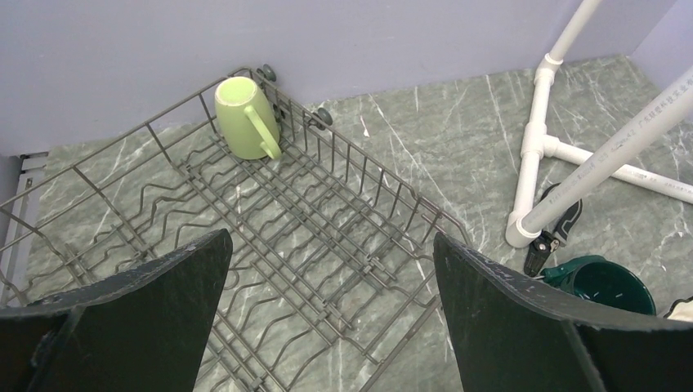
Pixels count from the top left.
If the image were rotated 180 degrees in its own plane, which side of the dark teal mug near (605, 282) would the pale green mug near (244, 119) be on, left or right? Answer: right
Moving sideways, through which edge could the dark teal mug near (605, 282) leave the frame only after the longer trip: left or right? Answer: left
